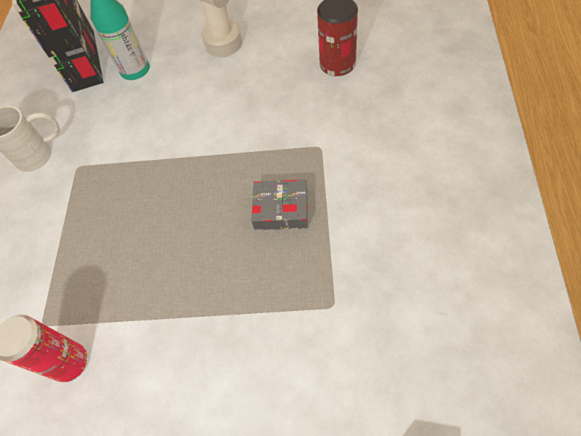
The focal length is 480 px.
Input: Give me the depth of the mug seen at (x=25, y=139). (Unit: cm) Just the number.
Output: 77.3
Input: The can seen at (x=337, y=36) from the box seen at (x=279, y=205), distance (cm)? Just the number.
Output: 30.2
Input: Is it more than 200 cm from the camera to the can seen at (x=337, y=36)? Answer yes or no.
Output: No
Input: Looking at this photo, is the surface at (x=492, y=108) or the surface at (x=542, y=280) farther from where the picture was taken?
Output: surface at (x=492, y=108)
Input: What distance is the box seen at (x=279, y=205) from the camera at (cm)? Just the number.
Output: 71.1
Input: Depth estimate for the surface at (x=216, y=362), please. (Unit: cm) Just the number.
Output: 63.7
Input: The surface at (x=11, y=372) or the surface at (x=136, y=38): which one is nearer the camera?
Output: surface at (x=11, y=372)
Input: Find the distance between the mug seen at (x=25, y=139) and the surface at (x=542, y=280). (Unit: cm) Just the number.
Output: 80.8
